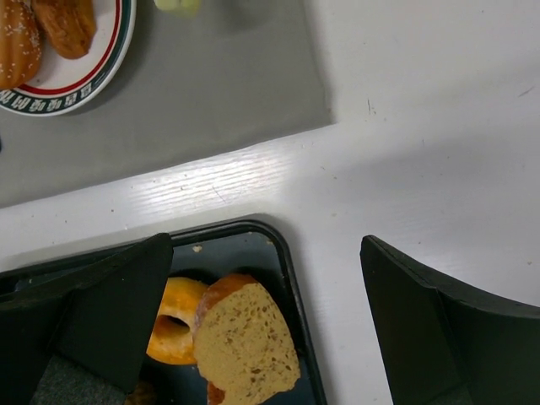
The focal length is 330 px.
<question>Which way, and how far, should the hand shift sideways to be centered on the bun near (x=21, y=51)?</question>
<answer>21.4 cm to the left.</answer>
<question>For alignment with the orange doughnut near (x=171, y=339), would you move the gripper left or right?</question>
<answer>Left.</answer>
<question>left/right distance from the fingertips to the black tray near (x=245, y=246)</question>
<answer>2.6 cm to the left.</answer>
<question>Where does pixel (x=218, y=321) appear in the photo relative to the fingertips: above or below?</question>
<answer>Below.</answer>
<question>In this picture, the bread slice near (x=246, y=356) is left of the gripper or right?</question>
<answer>Left.</answer>
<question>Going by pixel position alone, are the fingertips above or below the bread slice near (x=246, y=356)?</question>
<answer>Above.</answer>
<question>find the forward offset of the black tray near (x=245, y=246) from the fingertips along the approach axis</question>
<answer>9.0 cm.</answer>
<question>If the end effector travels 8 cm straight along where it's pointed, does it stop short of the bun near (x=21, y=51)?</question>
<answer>Yes.</answer>
